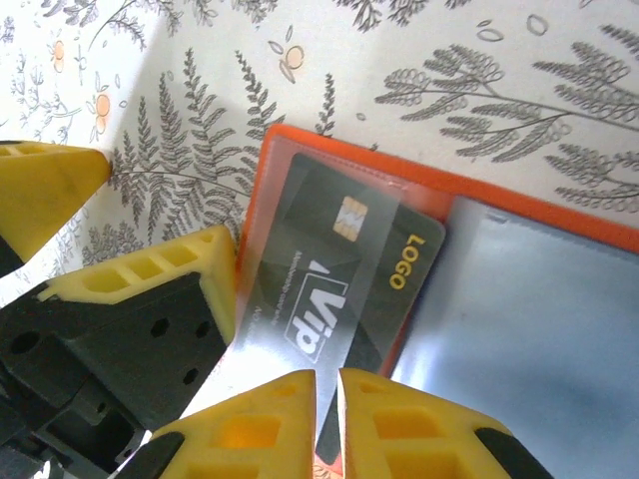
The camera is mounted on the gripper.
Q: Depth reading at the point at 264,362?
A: Measured from the camera, the point at 264,362 is 14.9 centimetres away.
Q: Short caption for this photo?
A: Robot grippers near a card holder
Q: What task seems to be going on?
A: Yellow-tipped grippers seem to be handling a card in a clear-pocketed holder, perhaps inserting it or taking it out.
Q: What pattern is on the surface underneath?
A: It has grey fern-like leaves and small orange shapes on a white background.
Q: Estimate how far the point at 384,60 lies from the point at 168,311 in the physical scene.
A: Measured in 3D, the distance from the point at 168,311 to the point at 384,60 is 9.4 centimetres.
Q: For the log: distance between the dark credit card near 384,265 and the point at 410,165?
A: distance from the dark credit card near 384,265 to the point at 410,165 is roughly 3.0 centimetres
